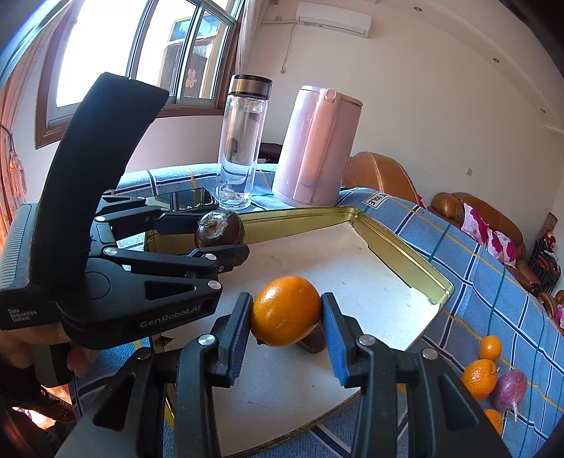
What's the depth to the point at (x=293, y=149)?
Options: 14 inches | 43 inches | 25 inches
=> 14 inches
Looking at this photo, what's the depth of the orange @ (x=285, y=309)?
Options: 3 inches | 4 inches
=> 4 inches
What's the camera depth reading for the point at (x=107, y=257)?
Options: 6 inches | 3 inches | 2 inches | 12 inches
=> 3 inches
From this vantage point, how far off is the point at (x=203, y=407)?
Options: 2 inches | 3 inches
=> 2 inches
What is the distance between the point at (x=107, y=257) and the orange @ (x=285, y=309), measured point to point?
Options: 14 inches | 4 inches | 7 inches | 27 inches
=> 4 inches
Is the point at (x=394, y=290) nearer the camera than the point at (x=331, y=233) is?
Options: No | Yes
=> Yes
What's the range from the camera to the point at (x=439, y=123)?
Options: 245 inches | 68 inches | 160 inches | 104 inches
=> 68 inches
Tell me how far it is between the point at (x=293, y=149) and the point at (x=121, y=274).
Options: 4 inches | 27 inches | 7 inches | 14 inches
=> 14 inches
